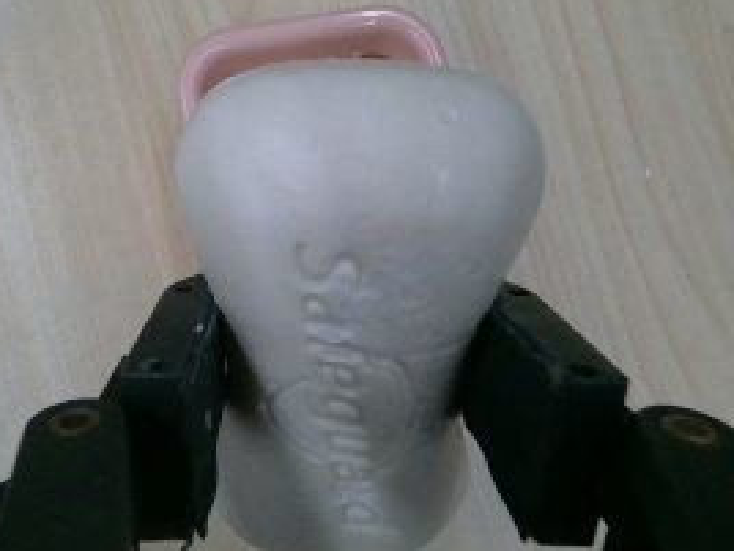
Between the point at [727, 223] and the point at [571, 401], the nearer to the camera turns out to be the point at [571, 401].
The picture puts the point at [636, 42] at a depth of 0.240 meters.
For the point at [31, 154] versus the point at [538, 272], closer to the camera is the point at [31, 154].
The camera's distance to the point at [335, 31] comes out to 0.179 meters.
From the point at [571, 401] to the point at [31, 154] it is 0.186 meters.
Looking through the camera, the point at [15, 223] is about 0.183 meters away.
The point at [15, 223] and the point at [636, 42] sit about 0.235 meters from each other.
